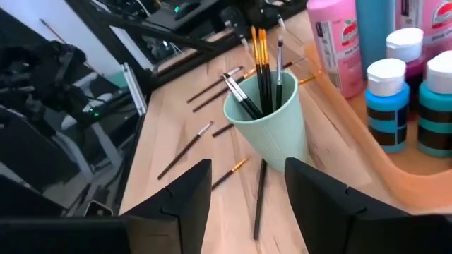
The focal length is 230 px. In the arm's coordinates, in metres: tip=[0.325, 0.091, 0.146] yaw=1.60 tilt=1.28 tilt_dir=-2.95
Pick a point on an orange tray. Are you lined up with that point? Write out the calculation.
Orange tray: at (410, 185)
Going straight down, the gripper lands: below the picture
Offset right in the picture ≈ 0.081 m
Offset up in the picture ≈ 0.032 m
Picture right, in the arm's axes = (cos(yaw), sin(yaw)) = (cos(1.60), sin(1.60)) = (-0.029, 1.000)
Picture up, in the arm's axes = (-sin(yaw), cos(yaw)) = (-1.000, -0.029)
Move = offset right · picture right + offset up · picture up = 0.081 · (-0.029, 1.000) + 0.032 · (-1.000, -0.029) = (-0.034, 0.080) m
New position = tip + move = (0.325, 0.091) + (-0.034, 0.080) = (0.291, 0.171) m
Distance to move = √((-0.034)² + 0.080²) = 0.087 m
Lined up (within 0.02 m)? 0.087 ≥ 0.02, so no
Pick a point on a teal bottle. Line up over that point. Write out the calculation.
Teal bottle: at (376, 10)
Going straight down, the gripper lands: below the picture
Offset right in the picture ≈ 0.142 m
Offset up in the picture ≈ 0.204 m
Picture right, in the arm's axes = (cos(yaw), sin(yaw)) = (cos(1.60), sin(1.60)) = (-0.029, 1.000)
Picture up, in the arm's axes = (-sin(yaw), cos(yaw)) = (-1.000, -0.029)
Move = offset right · picture right + offset up · picture up = 0.142 · (-0.029, 1.000) + 0.204 · (-1.000, -0.029) = (-0.208, 0.136) m
New position = tip + move = (0.325, 0.091) + (-0.208, 0.136) = (0.117, 0.227) m
Distance to move = √((-0.208)² + 0.136²) = 0.249 m
Lined up before the move (within 0.02 m)? 0.249 ≥ 0.02, so no
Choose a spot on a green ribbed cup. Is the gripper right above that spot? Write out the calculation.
Green ribbed cup: at (273, 133)
Going straight down, the gripper lands: below the picture
Offset right in the picture ≈ -0.004 m
Offset up in the picture ≈ 0.098 m
Picture right, in the arm's axes = (cos(yaw), sin(yaw)) = (cos(1.60), sin(1.60)) = (-0.029, 1.000)
Picture up, in the arm's axes = (-sin(yaw), cos(yaw)) = (-1.000, -0.029)
Move = offset right · picture right + offset up · picture up = -0.004 · (-0.029, 1.000) + 0.098 · (-1.000, -0.029) = (-0.098, -0.007) m
New position = tip + move = (0.325, 0.091) + (-0.098, -0.007) = (0.227, 0.084) m
Distance to move = √((-0.098)² + (-0.007)²) = 0.098 m
Lined up (within 0.02 m)? 0.098 ≥ 0.02, so no
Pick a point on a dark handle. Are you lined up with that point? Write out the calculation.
Dark handle: at (187, 147)
Going straight down, the gripper lands: below the picture
Offset right in the picture ≈ -0.178 m
Offset up in the picture ≈ 0.222 m
Picture right, in the arm's axes = (cos(yaw), sin(yaw)) = (cos(1.60), sin(1.60)) = (-0.029, 1.000)
Picture up, in the arm's axes = (-sin(yaw), cos(yaw)) = (-1.000, -0.029)
Move = offset right · picture right + offset up · picture up = -0.178 · (-0.029, 1.000) + 0.222 · (-1.000, -0.029) = (-0.217, -0.184) m
New position = tip + move = (0.325, 0.091) + (-0.217, -0.184) = (0.108, -0.093) m
Distance to move = √((-0.217)² + (-0.184)²) = 0.285 m
Lined up (within 0.02 m)? 0.285 ≥ 0.02, so no
